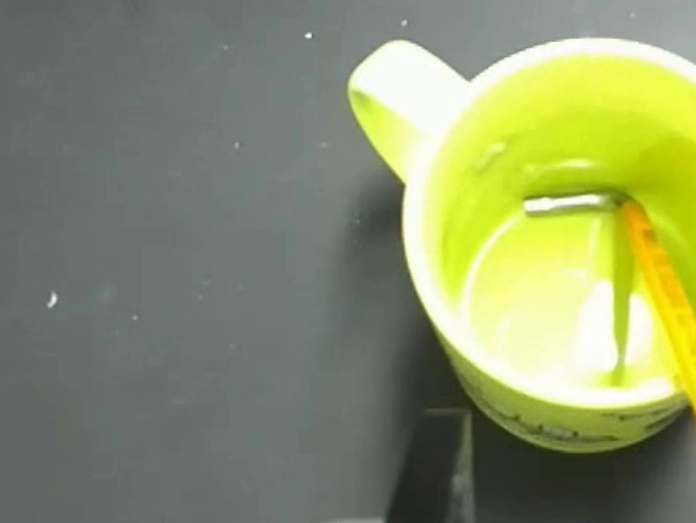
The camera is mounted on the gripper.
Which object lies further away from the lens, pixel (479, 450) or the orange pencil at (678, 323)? pixel (479, 450)
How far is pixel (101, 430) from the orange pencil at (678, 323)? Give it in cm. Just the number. 18.6
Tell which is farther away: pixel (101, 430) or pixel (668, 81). pixel (101, 430)
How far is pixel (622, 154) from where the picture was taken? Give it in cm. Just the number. 30.5
